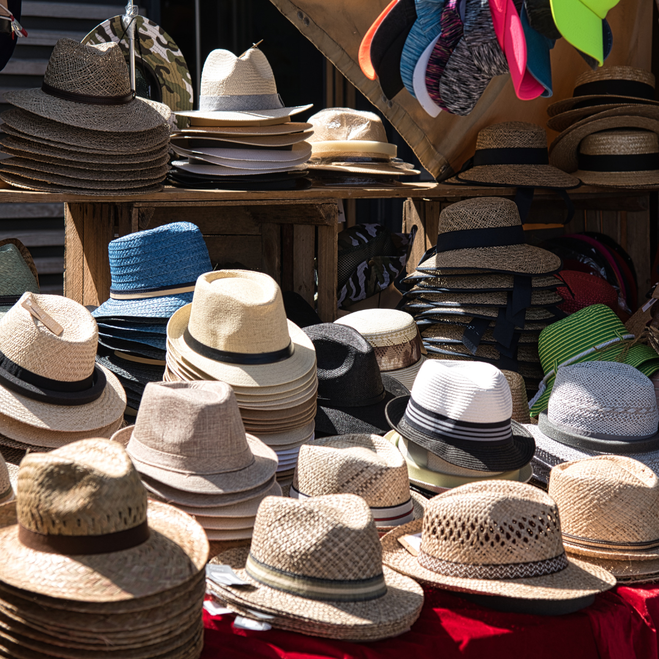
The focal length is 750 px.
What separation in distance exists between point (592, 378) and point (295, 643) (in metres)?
1.38

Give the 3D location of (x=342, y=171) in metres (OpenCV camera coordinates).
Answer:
(0.06, -0.78, 3.72)

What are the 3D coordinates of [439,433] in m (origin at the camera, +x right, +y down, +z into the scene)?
(0.33, 0.31, 2.25)

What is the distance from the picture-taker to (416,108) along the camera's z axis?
405 centimetres

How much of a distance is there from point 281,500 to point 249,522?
305 millimetres

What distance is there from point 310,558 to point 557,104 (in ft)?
11.4

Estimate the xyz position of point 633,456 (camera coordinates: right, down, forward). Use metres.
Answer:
(0.99, 0.42, 2.46)

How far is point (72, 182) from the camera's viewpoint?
9.59ft

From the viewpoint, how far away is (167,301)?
2.74 meters

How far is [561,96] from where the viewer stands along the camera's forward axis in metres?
4.52

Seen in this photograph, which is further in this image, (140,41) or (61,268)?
(61,268)

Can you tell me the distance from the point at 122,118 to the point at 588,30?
5.89ft

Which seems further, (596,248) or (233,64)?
(596,248)

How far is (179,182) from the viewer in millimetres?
3367

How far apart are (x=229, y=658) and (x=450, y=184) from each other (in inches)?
120

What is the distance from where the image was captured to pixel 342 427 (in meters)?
2.67

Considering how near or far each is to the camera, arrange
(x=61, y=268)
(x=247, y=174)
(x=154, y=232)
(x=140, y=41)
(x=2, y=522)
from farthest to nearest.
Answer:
(x=61, y=268) > (x=140, y=41) > (x=247, y=174) > (x=154, y=232) > (x=2, y=522)

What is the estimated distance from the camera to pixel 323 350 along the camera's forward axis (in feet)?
9.43

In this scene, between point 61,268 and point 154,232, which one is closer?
point 154,232

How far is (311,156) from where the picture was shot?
3955 mm

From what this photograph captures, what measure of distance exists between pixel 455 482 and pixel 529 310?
153 cm

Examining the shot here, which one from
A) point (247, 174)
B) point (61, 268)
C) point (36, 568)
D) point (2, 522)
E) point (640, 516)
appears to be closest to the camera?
point (36, 568)

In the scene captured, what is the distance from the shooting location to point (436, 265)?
3.61 meters
